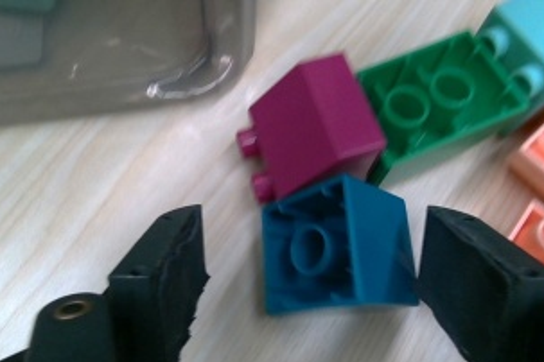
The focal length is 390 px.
**Find the true width of the purple brick at (x=313, y=126). Reply in plain English.**
It measures about 0.041 metres.

